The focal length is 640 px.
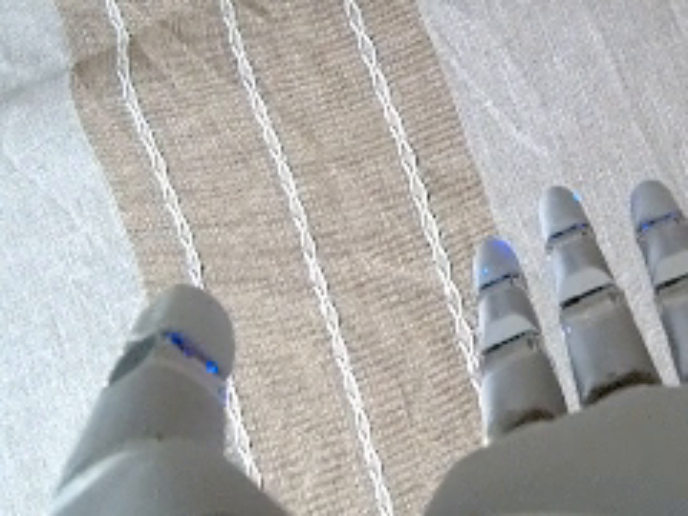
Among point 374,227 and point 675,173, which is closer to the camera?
point 675,173

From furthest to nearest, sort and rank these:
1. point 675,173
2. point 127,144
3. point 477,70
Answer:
point 127,144 → point 477,70 → point 675,173

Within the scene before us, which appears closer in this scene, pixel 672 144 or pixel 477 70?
pixel 672 144

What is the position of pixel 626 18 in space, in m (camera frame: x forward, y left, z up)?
(0.471, -0.226, 0.180)

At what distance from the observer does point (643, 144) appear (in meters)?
0.467

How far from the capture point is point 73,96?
0.679 metres

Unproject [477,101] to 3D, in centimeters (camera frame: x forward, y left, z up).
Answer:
(52.4, -11.2, 12.1)

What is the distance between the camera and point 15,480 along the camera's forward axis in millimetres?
712

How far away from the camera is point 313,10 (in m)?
0.584

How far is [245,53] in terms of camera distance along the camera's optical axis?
1.998 feet

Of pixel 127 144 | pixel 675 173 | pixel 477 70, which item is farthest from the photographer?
pixel 127 144

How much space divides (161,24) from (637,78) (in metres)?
0.435

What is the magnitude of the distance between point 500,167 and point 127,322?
0.364 m

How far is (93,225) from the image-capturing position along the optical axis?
67.8 centimetres

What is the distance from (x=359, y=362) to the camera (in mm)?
569

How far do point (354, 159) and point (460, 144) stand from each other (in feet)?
0.309

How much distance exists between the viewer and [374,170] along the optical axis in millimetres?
562

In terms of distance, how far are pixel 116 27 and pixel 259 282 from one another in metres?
0.265

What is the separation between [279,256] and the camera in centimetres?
60.0

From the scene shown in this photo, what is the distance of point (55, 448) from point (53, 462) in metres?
0.012

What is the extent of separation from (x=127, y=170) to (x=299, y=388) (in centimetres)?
24.2

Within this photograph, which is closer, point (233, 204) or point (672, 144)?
point (672, 144)

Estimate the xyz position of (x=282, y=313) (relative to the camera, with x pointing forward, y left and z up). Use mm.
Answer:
(599, 45, -44)
